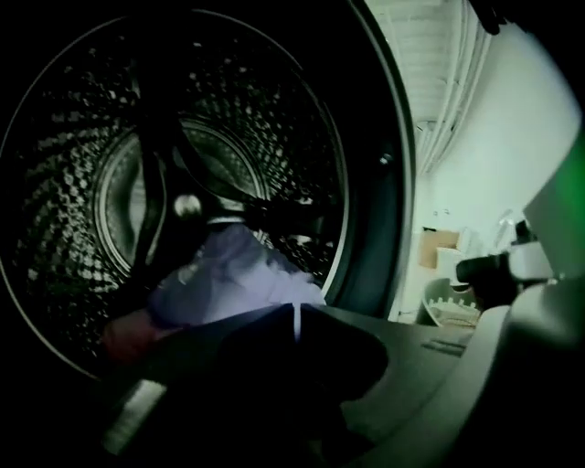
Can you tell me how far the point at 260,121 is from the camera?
294 mm

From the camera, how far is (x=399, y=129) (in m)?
0.107

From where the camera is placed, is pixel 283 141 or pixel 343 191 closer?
pixel 343 191

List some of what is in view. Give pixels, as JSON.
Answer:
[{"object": "purple garment", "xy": [229, 275]}]

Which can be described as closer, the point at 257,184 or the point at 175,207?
the point at 175,207

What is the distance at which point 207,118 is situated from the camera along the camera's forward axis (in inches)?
11.69

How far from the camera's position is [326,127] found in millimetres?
166

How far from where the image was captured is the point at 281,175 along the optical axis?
0.405 m

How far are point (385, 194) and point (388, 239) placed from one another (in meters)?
0.057

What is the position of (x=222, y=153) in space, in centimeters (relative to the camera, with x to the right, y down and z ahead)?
(-23.4, -27.2, 38.3)

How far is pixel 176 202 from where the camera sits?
313 mm

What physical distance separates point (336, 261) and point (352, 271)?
0.025 meters

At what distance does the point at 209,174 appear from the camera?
1.100 feet

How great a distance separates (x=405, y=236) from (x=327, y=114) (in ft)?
0.609

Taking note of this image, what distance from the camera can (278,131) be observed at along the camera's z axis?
0.300 metres

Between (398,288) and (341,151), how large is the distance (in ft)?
0.646

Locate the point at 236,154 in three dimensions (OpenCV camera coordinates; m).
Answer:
(-0.197, -0.279, 0.409)
